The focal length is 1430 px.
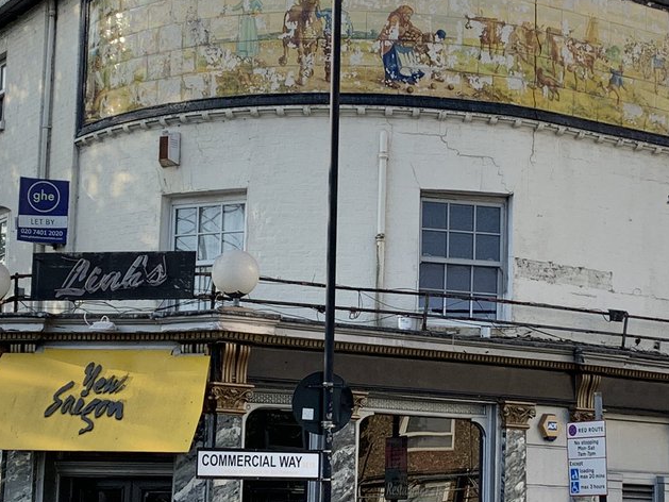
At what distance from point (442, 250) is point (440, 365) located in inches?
61.4

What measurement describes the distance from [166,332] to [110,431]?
120 cm

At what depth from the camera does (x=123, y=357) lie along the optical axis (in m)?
15.8

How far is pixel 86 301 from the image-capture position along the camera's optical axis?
16.6 m

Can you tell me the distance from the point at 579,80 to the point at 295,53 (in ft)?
11.9

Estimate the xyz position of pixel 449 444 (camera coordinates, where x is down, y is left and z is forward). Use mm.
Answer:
(2277, -1351, 16784)

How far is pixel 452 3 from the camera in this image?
17444mm

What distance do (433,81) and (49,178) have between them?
516 centimetres

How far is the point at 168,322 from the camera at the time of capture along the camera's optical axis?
609 inches

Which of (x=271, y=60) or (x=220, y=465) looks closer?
(x=220, y=465)

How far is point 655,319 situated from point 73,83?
26.2 ft

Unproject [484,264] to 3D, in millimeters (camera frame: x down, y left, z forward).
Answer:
(159, -1815, 17304)

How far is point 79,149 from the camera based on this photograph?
1848 centimetres

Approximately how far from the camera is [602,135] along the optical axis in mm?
18010

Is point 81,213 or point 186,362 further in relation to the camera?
point 81,213

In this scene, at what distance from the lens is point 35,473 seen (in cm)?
1630

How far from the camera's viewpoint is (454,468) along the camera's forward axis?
1679 centimetres

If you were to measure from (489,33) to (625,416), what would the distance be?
16.5 feet

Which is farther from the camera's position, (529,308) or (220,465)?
(529,308)

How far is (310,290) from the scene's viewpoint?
1652cm

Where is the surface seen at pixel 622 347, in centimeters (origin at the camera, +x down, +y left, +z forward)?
(117, -352, 1729)
